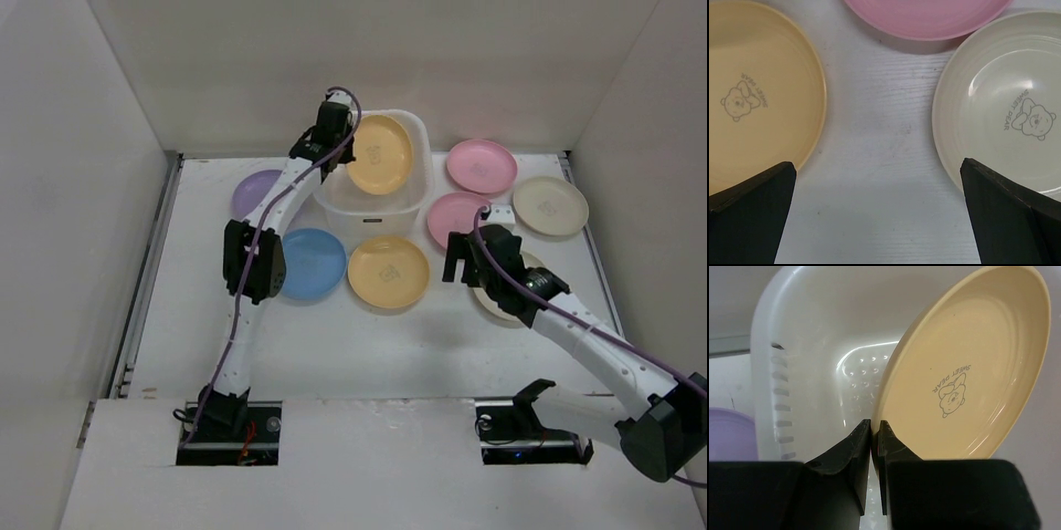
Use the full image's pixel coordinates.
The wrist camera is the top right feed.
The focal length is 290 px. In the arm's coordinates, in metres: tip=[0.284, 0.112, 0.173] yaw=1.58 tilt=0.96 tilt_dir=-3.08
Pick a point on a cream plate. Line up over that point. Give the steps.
Cream plate: pixel (1026, 113)
Spot straight below the gripper: (894, 159)
Gap right in the image: about 0.131 m
Gap up in the image: about 0.044 m
Image right, in the arm's axes = (cos(yaw), sin(yaw)) = (cos(1.58), sin(1.58)) = (-0.009, 1.000)
Image up, in the arm's axes = (-sin(yaw), cos(yaw)) = (-1.000, -0.009)
Move = gap right * image right + gap up * image up = 0.131 * (-0.009, 1.000) + 0.044 * (-1.000, -0.009) = (-0.045, 0.131) m
Target = tip + move = (0.284, 0.112) + (-0.045, 0.131) = (0.239, 0.243) m
Distance to move = sqrt((-0.045)^2 + 0.131^2) = 0.139 m
Lined up before moving (within 0.02 m)? 0.139 >= 0.02, so no
